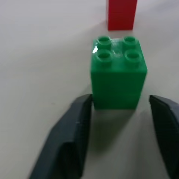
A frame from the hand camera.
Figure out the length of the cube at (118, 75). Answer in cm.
approx. 4.9 cm
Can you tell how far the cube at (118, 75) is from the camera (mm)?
approx. 82 mm
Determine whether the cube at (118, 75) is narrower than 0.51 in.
no
